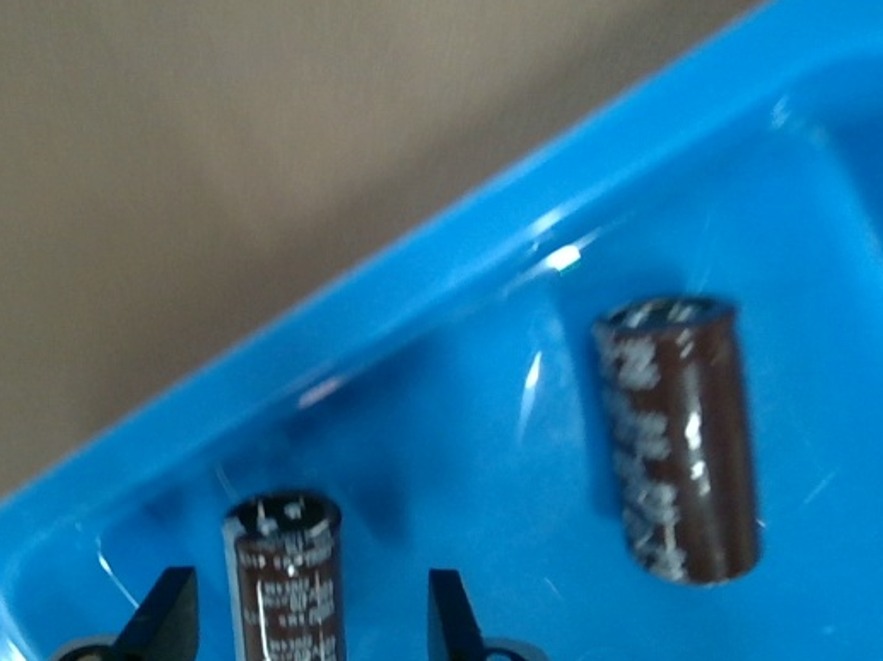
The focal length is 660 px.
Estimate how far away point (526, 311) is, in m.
0.163
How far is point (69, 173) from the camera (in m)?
0.167
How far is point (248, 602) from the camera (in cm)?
16.2
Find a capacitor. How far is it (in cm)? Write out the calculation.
Location: (284, 564)
Endpoints: (232, 598), (343, 594)
Apparent size = √((343 − 232)² + (598 − 594)²) = 111 px
True size ≈ 2.8 cm
Depth = focal length × true size ÷ apparent size = 660 × 2.8 ÷ 111 = 16.6 cm
